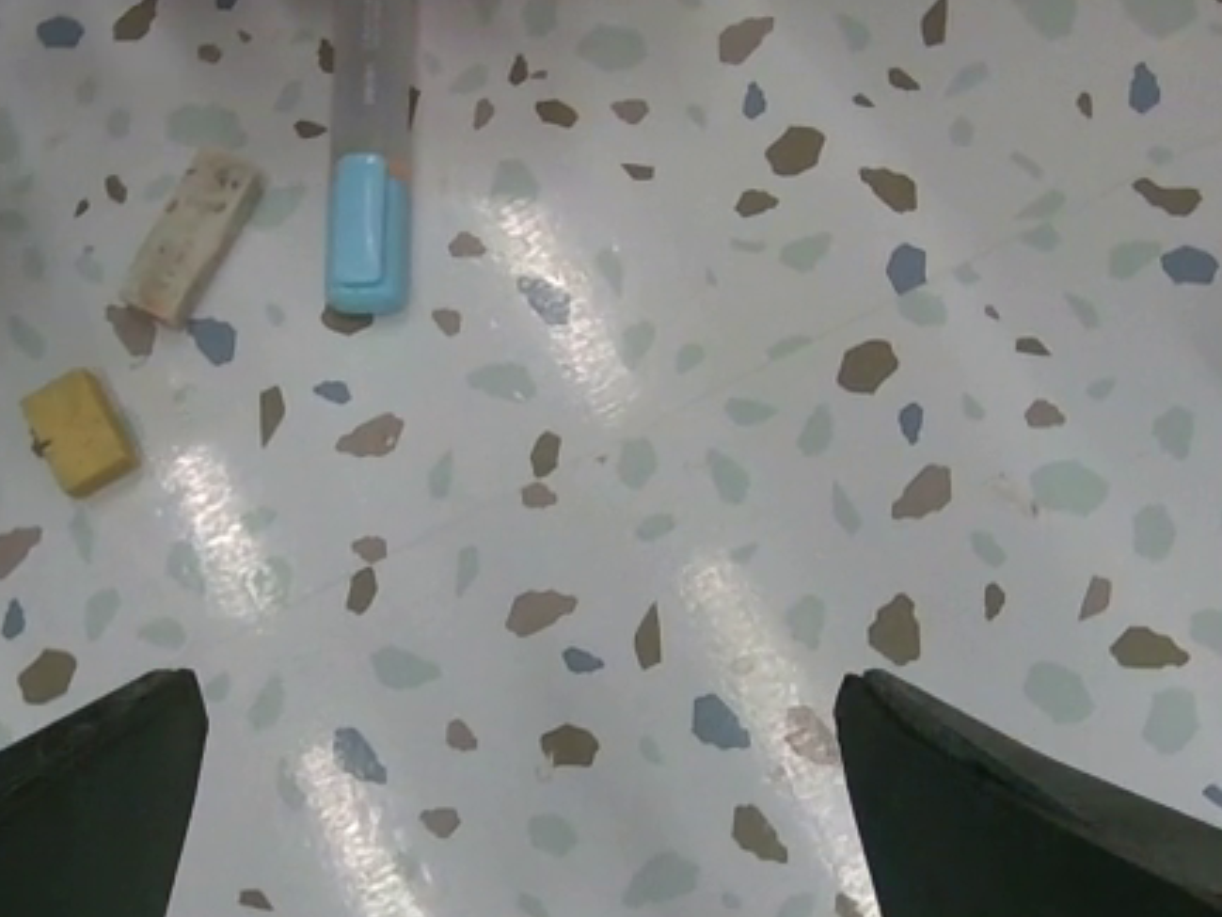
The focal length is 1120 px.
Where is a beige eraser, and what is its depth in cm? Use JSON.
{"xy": [204, 215], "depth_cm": 33.5}
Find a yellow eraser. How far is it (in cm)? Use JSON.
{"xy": [80, 433], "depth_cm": 32.7}
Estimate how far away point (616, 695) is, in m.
0.32
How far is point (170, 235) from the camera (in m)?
0.34
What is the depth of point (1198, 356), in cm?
31.8
